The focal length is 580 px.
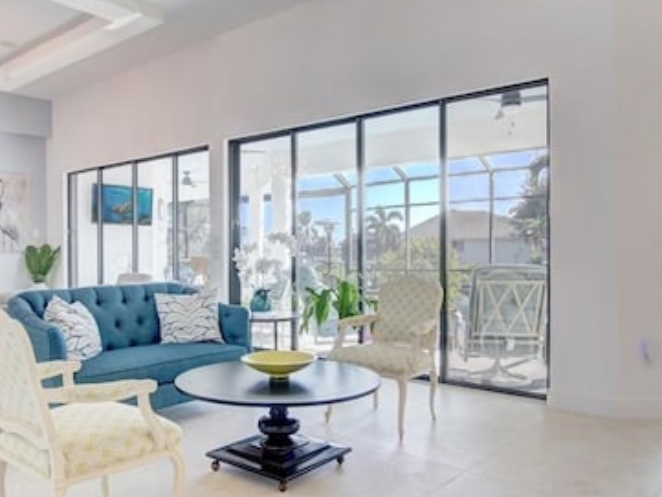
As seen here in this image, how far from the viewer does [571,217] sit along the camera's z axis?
4224mm

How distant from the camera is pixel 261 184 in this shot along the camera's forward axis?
6.29 meters

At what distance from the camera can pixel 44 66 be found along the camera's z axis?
6871 mm

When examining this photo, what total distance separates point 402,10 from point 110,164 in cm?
472

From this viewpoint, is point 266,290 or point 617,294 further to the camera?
point 266,290

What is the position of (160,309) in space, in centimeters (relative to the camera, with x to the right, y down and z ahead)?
(-131, 46, 434)

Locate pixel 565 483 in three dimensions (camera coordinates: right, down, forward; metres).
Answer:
(1.14, 1.15, 2.90)

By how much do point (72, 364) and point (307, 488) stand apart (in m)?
1.28

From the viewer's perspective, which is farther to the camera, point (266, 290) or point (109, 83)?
point (109, 83)

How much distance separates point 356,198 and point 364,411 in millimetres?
2156

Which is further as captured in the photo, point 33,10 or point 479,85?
point 33,10

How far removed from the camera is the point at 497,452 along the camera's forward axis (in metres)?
3.32

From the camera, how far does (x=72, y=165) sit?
8369 mm

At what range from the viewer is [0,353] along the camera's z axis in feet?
6.84

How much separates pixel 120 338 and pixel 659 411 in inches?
148

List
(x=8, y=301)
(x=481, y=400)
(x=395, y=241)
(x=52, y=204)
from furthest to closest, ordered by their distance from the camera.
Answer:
(x=52, y=204) → (x=395, y=241) → (x=481, y=400) → (x=8, y=301)

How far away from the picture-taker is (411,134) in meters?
5.24

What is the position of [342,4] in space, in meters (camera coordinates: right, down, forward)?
(0.09, -2.22, 5.31)

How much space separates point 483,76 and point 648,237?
1.67m

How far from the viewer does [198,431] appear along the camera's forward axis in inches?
144

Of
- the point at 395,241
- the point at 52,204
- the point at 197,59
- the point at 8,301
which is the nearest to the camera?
the point at 8,301

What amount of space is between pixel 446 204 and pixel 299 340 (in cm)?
210

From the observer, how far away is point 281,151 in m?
6.09
